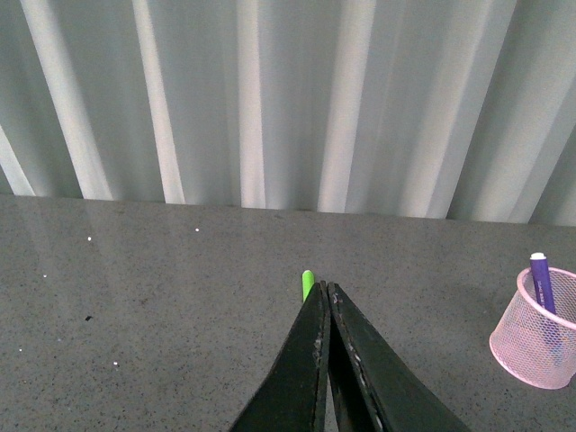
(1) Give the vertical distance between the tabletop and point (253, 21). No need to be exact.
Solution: 31 centimetres
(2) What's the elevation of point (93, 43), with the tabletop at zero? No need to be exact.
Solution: 27 centimetres
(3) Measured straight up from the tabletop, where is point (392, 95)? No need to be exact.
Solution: 21 centimetres
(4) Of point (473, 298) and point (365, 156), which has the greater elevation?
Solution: Point (365, 156)
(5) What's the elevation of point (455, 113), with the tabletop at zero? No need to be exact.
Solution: 20 centimetres
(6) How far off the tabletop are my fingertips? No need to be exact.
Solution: 26 centimetres
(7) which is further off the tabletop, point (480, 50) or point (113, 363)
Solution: Point (480, 50)
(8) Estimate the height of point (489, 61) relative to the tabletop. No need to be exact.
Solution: 28 centimetres
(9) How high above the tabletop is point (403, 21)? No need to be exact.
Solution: 32 centimetres
